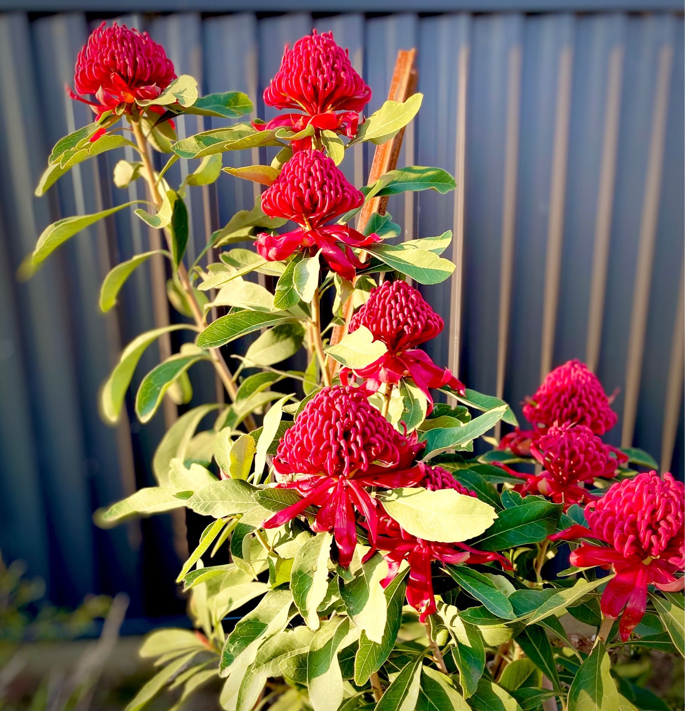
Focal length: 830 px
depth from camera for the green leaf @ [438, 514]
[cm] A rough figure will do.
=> It's roughly 73cm from the lens.
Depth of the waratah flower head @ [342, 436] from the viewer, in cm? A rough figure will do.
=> The waratah flower head @ [342, 436] sits about 74cm away.
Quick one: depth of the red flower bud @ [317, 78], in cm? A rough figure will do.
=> Depth: 84cm.
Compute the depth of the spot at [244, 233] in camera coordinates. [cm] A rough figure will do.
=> Close to 106cm.
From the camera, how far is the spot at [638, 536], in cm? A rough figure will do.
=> 79cm from the camera.
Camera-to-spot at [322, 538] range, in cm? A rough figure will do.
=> Estimated at 78cm.
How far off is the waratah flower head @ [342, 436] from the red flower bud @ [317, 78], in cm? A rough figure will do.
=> The distance is about 37cm.
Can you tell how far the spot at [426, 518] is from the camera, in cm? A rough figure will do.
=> Roughly 73cm from the viewpoint.
